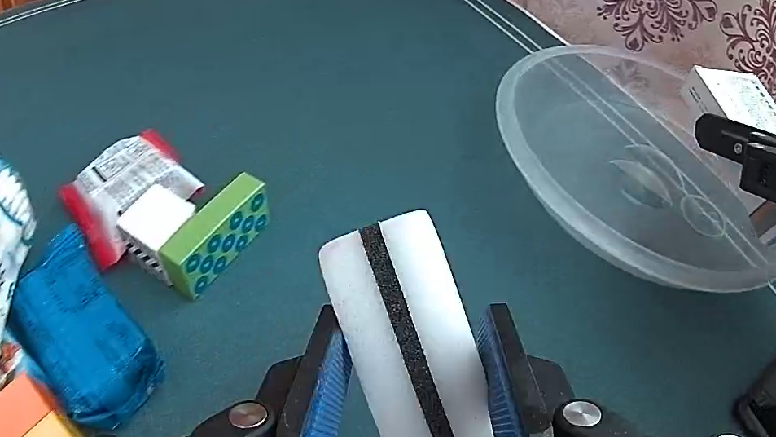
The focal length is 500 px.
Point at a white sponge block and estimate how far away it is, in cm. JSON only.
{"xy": [396, 297], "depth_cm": 11.0}
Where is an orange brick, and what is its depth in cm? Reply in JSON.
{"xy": [19, 404], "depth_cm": 12.6}
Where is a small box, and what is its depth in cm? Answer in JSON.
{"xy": [205, 246], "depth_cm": 20.7}
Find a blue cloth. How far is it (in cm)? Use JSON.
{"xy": [101, 364], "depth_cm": 16.0}
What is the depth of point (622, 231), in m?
0.280
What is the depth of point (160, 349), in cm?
19.3
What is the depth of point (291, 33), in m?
0.386
